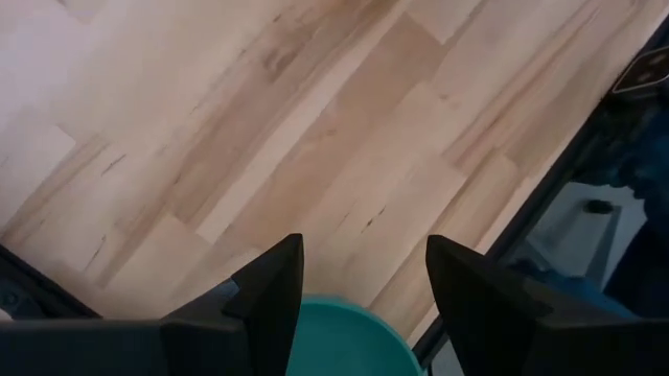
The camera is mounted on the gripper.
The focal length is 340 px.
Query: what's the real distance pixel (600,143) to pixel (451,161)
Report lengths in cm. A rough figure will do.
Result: 13
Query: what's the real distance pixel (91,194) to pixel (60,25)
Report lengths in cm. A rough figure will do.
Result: 13
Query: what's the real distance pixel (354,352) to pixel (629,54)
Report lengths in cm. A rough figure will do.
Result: 36
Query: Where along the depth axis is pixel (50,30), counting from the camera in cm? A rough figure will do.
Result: 26
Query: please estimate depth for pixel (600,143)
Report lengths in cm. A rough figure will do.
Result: 29
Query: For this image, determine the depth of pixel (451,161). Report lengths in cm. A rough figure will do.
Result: 29
